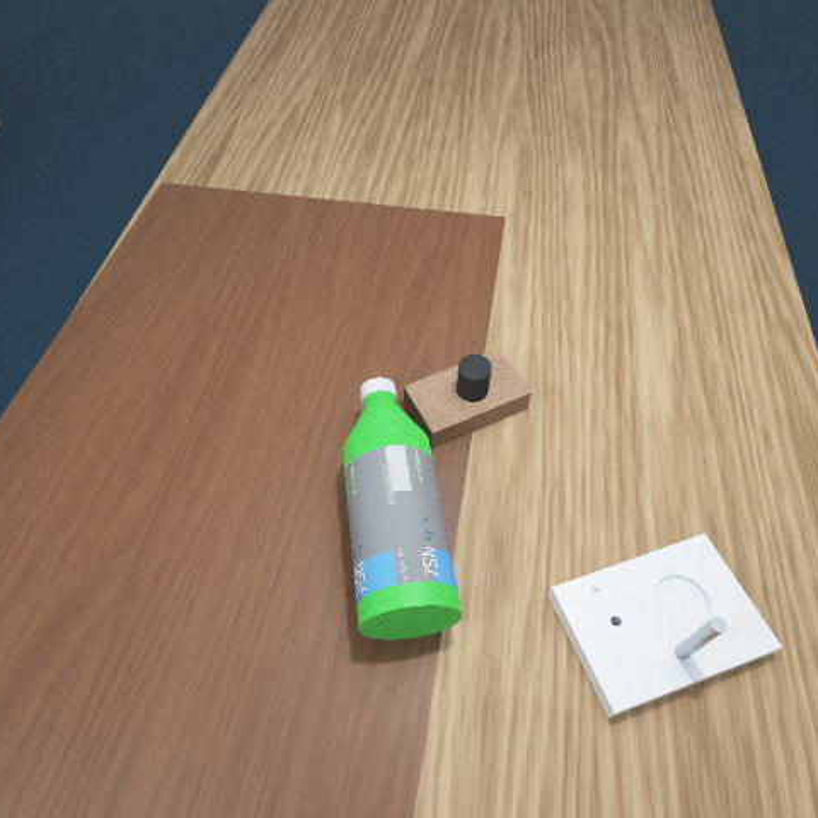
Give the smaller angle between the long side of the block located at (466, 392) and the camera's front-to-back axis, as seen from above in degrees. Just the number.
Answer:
65
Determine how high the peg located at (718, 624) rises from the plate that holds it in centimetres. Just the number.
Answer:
6.3
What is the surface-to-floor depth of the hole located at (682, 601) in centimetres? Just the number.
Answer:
0.5
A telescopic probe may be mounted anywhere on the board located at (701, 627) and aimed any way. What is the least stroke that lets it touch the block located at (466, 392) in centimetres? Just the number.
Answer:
14.8
